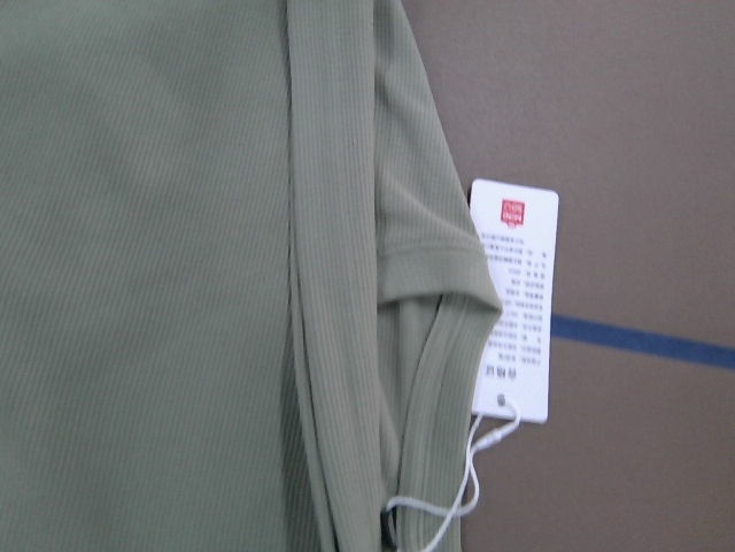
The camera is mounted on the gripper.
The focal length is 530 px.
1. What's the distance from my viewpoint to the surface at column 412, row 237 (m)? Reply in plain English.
0.222 m.
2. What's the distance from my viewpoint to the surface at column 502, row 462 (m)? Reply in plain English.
0.214 m.
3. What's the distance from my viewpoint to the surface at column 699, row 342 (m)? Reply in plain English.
0.238 m.
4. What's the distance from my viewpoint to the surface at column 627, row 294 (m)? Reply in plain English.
0.239 m.
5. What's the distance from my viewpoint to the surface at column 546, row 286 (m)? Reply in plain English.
0.234 m.
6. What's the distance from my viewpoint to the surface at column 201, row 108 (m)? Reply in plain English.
0.225 m.
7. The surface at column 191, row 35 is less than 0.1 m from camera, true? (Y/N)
N
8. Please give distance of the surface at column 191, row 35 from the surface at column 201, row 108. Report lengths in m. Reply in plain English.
It's about 0.038 m.
